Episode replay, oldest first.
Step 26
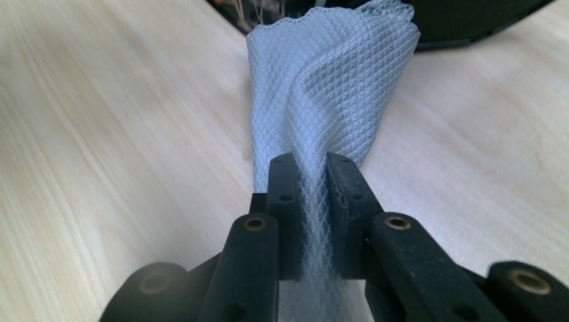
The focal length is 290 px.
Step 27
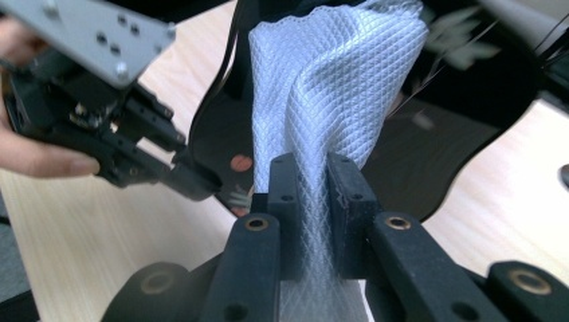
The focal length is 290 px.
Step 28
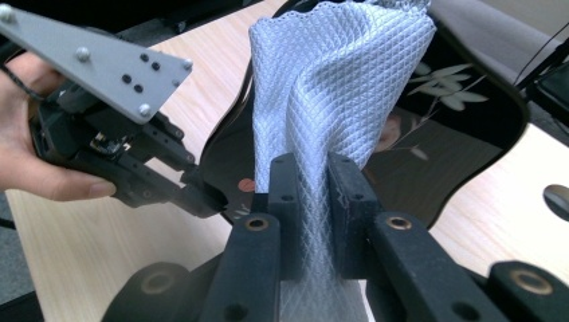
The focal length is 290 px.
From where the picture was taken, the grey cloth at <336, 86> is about 0.099 metres away.
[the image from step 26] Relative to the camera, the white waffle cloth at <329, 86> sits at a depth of 0.100 metres.
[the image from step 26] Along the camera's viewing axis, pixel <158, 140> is 0.159 metres out.
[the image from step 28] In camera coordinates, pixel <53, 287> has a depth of 0.282 metres.
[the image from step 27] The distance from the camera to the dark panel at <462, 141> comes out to 0.176 metres.
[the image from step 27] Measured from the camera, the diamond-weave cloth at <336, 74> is 0.098 metres away.
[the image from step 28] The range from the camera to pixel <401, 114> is 0.161 metres.
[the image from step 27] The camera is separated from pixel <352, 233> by 0.075 metres.
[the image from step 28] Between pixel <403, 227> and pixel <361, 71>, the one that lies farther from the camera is pixel <361, 71>.
